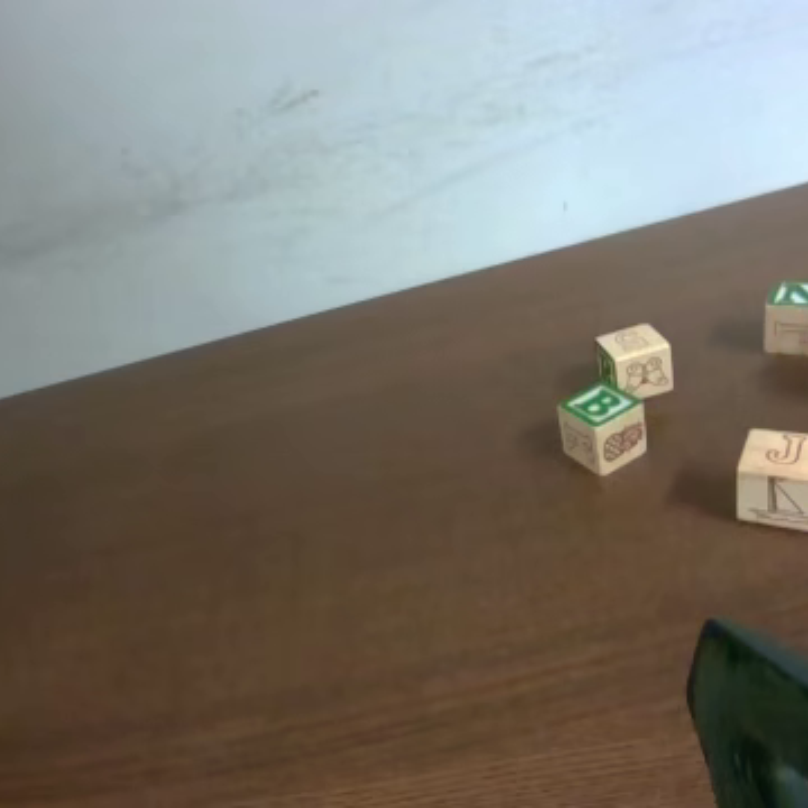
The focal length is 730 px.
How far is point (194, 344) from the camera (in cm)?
66.1
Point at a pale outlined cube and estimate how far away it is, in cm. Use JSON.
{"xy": [602, 414], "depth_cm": 35.6}
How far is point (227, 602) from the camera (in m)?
0.364
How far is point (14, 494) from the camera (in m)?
0.520
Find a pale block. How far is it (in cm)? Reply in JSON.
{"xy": [788, 458], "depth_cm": 29.6}
